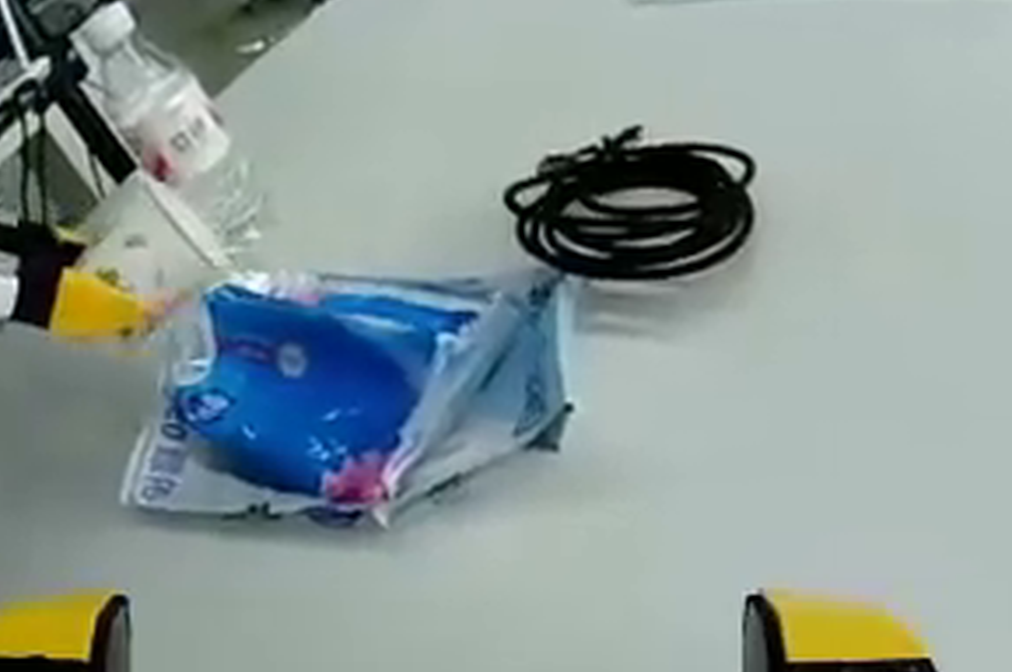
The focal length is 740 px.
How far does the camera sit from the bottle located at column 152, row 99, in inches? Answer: 16.0 in
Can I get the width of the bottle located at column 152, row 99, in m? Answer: 0.055 m
